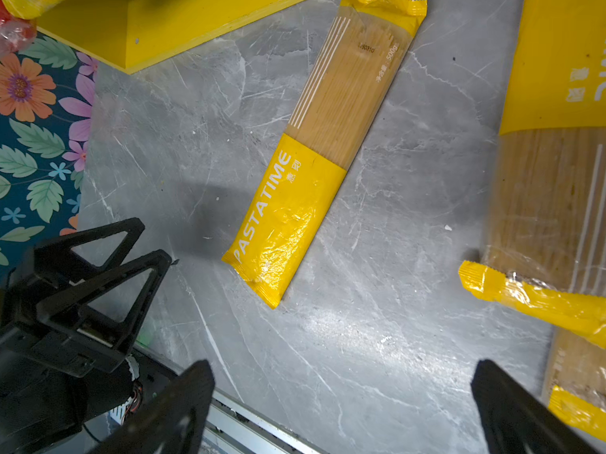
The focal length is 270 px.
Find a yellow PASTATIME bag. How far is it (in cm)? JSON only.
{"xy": [377, 20], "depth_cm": 24.7}
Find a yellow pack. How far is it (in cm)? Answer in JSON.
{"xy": [593, 40], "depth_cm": 17.2}
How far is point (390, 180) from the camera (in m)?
0.260
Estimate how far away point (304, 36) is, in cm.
31.0
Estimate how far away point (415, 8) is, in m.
0.241
